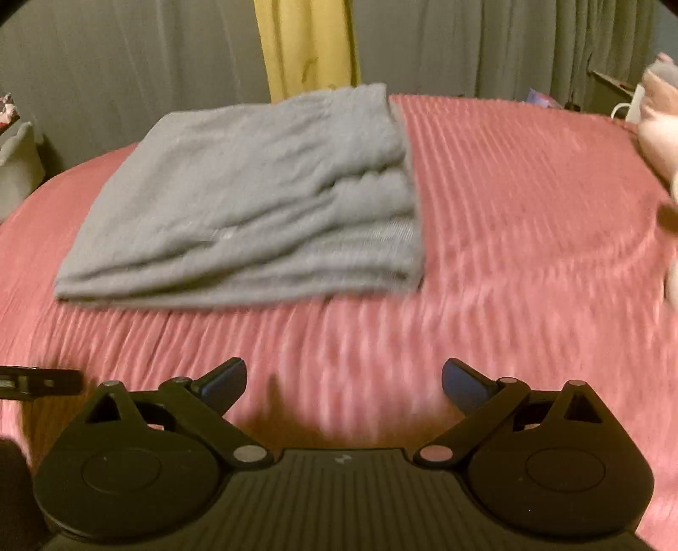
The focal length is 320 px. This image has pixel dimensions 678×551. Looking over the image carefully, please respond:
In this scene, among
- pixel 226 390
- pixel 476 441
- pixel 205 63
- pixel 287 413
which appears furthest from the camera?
pixel 205 63

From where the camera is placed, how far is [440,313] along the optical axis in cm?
21.2

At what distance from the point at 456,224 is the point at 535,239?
7.6 cm

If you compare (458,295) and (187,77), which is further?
(187,77)

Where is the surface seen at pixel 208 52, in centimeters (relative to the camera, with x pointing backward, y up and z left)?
(-68.4, 71.1, 41.1)

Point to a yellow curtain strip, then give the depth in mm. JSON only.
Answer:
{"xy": [305, 47], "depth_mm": 697}

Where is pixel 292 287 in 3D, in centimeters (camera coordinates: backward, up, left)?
(-22.3, 0.2, 3.8)

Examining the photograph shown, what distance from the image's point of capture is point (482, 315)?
207 millimetres

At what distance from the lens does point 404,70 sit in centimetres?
76.6

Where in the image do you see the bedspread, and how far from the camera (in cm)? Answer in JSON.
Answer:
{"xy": [530, 212], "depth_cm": 26.6}

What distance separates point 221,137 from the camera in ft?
0.916

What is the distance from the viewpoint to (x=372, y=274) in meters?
0.218

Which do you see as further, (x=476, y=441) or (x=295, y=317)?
(x=295, y=317)

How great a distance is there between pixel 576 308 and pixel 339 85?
877mm

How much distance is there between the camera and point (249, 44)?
68.5 centimetres

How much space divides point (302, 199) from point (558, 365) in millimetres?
211

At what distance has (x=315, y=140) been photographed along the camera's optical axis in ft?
0.766

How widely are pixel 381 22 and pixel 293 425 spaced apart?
973 mm

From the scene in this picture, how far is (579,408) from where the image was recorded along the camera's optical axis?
7.1cm
